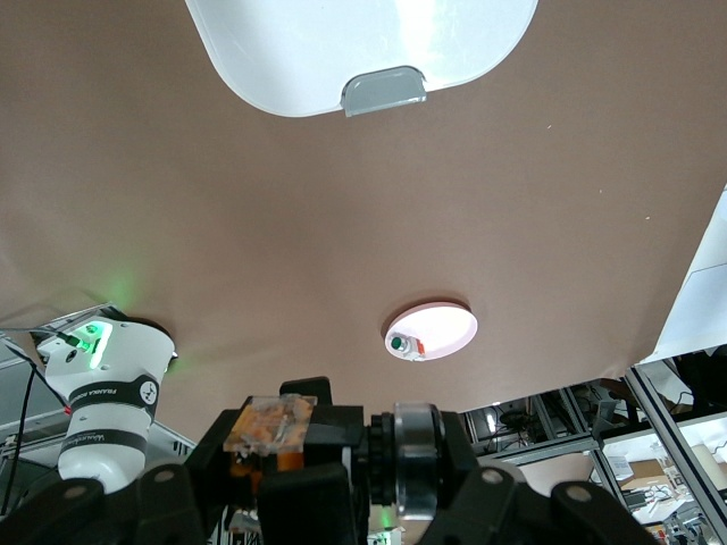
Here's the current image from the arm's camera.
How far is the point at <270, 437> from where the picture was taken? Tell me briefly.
It's roughly 12.9 cm from the lens.
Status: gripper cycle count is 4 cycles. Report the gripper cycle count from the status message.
4 cycles
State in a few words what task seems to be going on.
Tabletop object handling by robot
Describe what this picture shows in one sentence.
A camera view over a brown tabletop shows a small round plate with a little green, white and red item on it, a white bin at the top, a white robot arm at the left and a black gripper in the foreground.
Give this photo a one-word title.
Robotics
